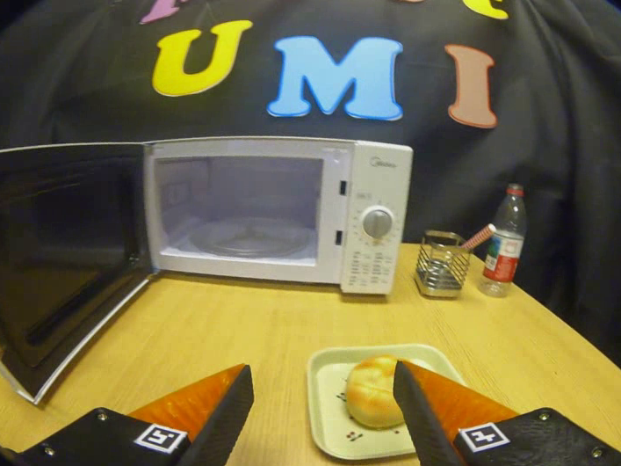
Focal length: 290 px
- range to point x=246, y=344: 28.6 centimeters
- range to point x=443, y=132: 61.3 centimeters
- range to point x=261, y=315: 35.1 centimeters
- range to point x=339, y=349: 25.3 centimeters
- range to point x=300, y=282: 45.2 centimeters
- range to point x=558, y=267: 53.4 centimeters
